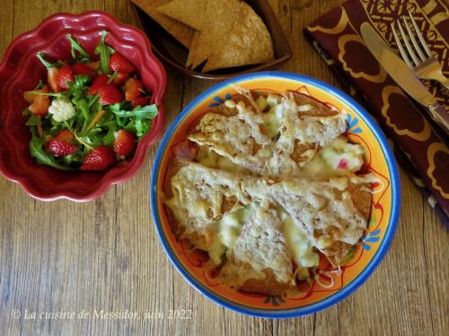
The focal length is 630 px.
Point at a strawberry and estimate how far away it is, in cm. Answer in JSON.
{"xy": [99, 159], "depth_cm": 56.6}
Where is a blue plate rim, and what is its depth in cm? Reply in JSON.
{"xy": [383, 241], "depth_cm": 52.7}
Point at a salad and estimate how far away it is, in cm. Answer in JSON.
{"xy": [88, 109], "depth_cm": 57.8}
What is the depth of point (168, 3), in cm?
59.0
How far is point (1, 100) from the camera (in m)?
0.573
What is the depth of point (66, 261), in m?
0.596
